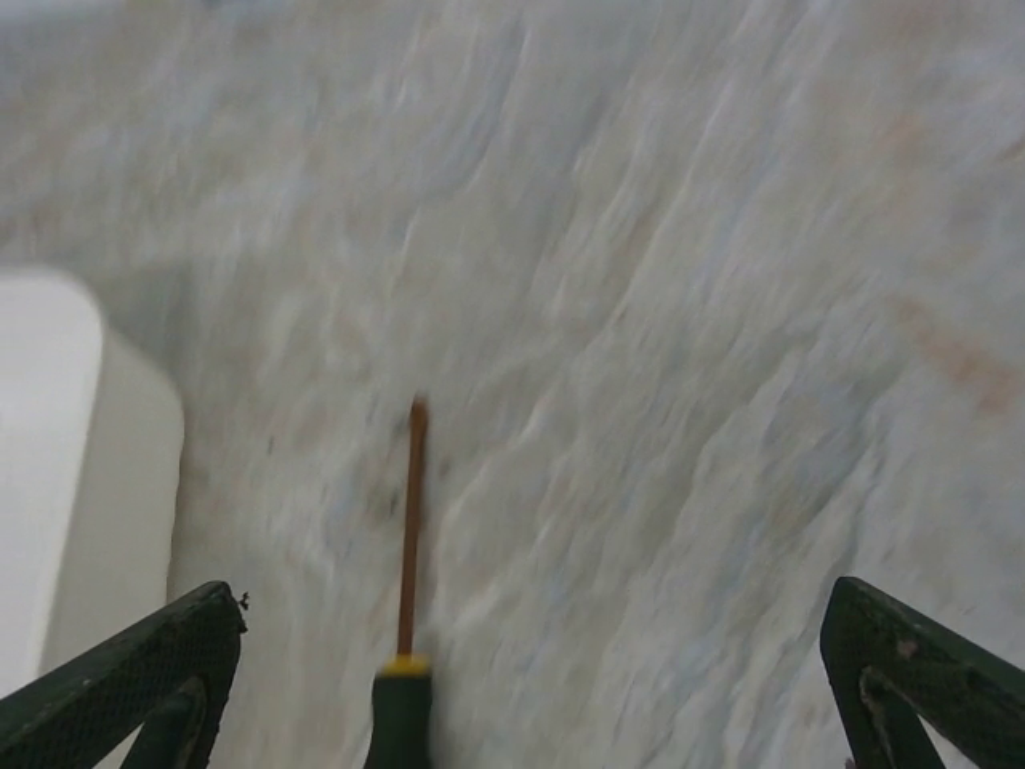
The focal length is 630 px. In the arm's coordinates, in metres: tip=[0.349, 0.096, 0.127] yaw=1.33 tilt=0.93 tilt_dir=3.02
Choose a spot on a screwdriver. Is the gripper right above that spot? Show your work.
Screwdriver: pixel (404, 692)
Spot straight below the gripper: (592, 660)
Error right in the image ~ -0.056 m
Error up in the image ~ -0.010 m
Image right, in the arm's axes = (cos(yaw), sin(yaw)) = (cos(1.33), sin(1.33)) = (0.238, 0.971)
Image up, in the arm's axes = (-sin(yaw), cos(yaw)) = (-0.971, 0.238)
Move = error right * image right + error up * image up = -0.056 * (0.238, 0.971) + (-0.010) * (-0.971, 0.238) = (-0.004, -0.057) m
New position = tip + move = (0.349, 0.096) + (-0.004, -0.057) = (0.345, 0.039) m
Distance to move = sqrt((-0.004)**2 + (-0.057)**2) = 0.057 m
Lined up (within 0.02 m)? 0.057 >= 0.02, so no
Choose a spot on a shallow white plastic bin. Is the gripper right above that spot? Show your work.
Shallow white plastic bin: pixel (90, 417)
Spot straight below the gripper: (592, 660)
Error right in the image ~ -0.146 m
Error up in the image ~ 0.066 m
Image right, in the arm's axes = (cos(yaw), sin(yaw)) = (cos(1.33), sin(1.33)) = (0.238, 0.971)
Image up, in the arm's axes = (-sin(yaw), cos(yaw)) = (-0.971, 0.238)
Move = error right * image right + error up * image up = -0.146 * (0.238, 0.971) + 0.066 * (-0.971, 0.238) = (-0.099, -0.126) m
New position = tip + move = (0.349, 0.096) + (-0.099, -0.126) = (0.250, -0.030) m
Distance to move = sqrt((-0.099)**2 + (-0.126)**2) = 0.160 m
Lined up (within 0.02 m)? 0.160 >= 0.02, so no
